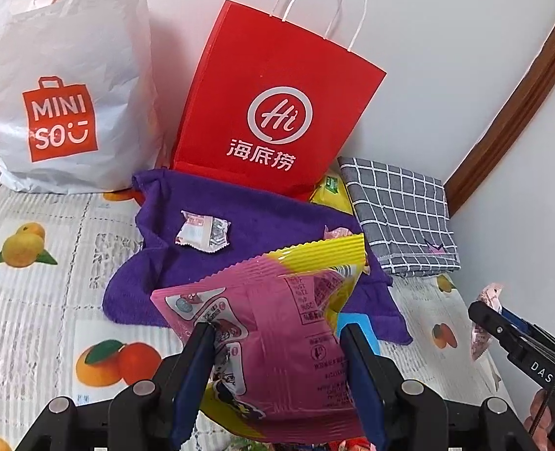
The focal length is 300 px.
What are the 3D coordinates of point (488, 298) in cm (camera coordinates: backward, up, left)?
(-21.6, -6.1, -19.1)

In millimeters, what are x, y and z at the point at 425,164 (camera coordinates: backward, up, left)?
(-660, 155, -359)

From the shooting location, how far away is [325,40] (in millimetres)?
306

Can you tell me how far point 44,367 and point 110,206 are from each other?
21.6 centimetres

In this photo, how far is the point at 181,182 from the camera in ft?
1.280

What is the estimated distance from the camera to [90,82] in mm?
230

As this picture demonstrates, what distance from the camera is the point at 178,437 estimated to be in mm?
59

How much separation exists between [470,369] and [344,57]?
52.9cm

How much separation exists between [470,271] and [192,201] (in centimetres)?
70.1

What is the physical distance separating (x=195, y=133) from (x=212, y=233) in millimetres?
131

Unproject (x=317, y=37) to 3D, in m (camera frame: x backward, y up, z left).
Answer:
(-0.302, 0.222, -0.047)

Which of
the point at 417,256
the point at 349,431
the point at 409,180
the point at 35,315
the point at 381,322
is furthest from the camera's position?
the point at 409,180

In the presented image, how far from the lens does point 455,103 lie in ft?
1.782

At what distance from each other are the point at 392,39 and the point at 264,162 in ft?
1.041

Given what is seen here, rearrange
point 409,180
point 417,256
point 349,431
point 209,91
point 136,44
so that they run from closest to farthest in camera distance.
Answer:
point 349,431 < point 136,44 < point 209,91 < point 417,256 < point 409,180

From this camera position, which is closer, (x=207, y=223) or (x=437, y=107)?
(x=207, y=223)

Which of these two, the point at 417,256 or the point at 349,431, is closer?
the point at 349,431

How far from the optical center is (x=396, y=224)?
1.804ft

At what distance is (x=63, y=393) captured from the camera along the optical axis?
172 millimetres

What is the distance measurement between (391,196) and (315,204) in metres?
0.193

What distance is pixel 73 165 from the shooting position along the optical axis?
0.941 ft

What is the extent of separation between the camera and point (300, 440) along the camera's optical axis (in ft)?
0.314
